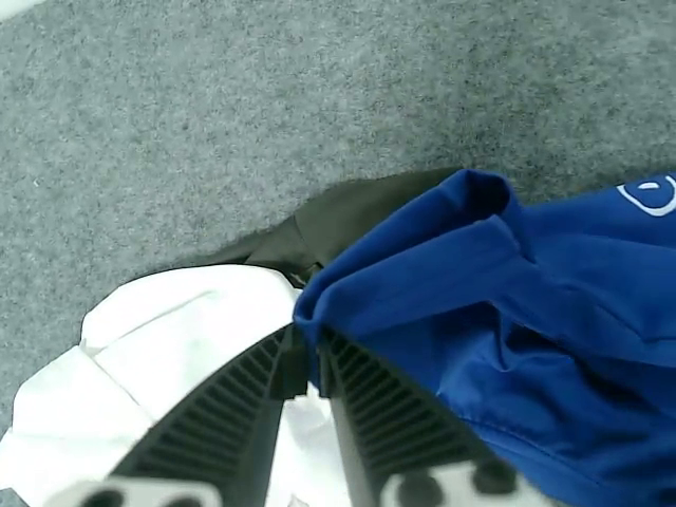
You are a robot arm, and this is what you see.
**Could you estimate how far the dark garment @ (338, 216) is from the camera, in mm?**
269

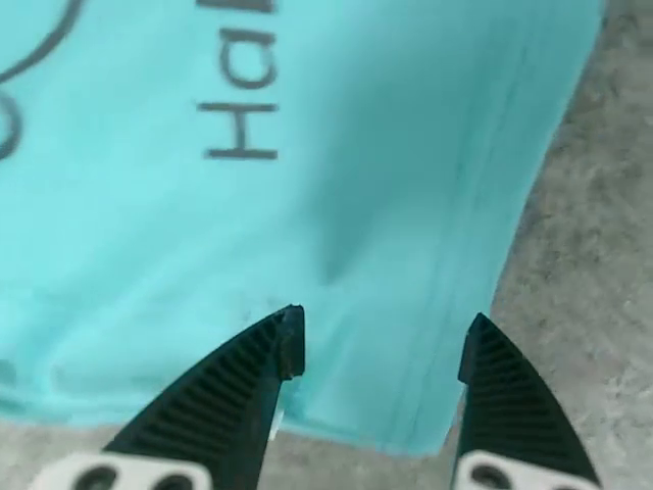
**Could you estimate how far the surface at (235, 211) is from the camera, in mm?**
129

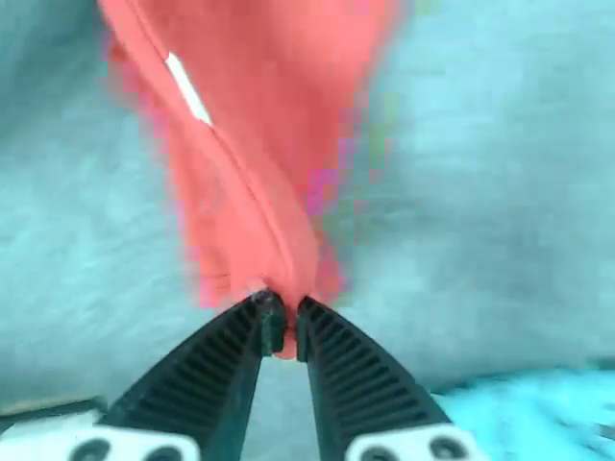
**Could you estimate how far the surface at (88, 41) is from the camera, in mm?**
205

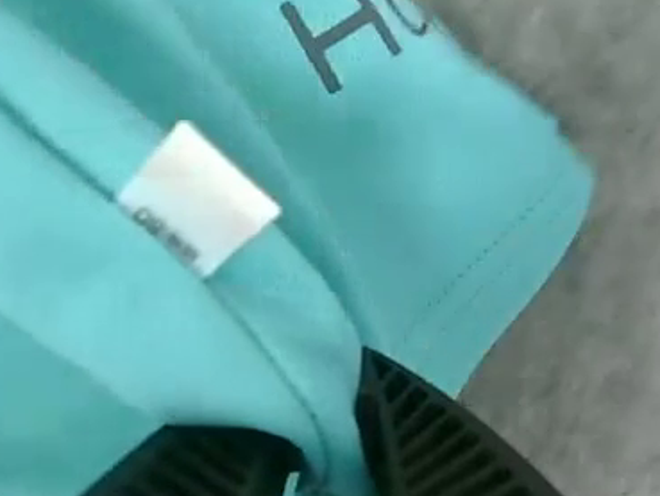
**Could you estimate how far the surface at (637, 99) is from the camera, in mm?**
213

